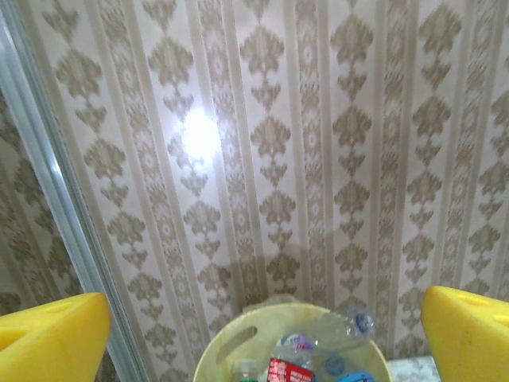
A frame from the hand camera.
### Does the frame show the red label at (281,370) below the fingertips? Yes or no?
yes

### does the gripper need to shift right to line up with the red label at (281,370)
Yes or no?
yes

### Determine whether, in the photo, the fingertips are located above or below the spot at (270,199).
below

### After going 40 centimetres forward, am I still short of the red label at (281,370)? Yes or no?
no

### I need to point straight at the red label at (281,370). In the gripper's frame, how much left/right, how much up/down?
2.9 centimetres right, 31.0 centimetres down

